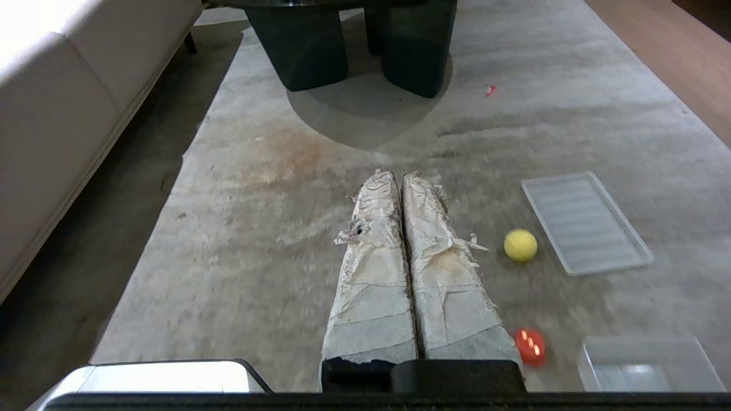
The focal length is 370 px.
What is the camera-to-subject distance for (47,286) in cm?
90.9

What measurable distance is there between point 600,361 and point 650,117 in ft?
2.50

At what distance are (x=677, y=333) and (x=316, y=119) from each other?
3.468 ft

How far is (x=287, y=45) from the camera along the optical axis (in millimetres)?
1184

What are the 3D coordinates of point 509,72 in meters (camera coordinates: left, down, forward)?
(-0.491, -0.460, 1.253)

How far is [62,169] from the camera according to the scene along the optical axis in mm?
865

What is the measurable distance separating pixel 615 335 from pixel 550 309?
11.6 centimetres

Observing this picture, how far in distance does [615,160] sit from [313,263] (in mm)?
814

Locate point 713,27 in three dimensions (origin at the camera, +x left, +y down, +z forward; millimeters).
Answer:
(-1226, -634, 1285)

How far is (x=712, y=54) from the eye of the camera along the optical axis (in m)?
1.19

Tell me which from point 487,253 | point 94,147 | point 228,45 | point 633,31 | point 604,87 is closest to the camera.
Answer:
point 487,253

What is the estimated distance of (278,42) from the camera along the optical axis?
1.17 meters

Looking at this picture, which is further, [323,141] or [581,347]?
[323,141]

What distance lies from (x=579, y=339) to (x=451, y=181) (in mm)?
459

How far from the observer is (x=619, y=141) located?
98.2 cm

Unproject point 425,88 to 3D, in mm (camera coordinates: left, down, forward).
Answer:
(-193, -383, 1192)

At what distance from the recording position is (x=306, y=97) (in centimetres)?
130.5

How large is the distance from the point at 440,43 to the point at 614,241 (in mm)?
678

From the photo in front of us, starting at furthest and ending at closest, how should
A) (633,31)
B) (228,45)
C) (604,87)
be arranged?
(228,45), (633,31), (604,87)

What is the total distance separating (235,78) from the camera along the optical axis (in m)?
1.46

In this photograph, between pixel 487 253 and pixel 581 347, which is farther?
pixel 487 253

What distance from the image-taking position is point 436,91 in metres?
1.19

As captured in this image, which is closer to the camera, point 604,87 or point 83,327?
point 83,327
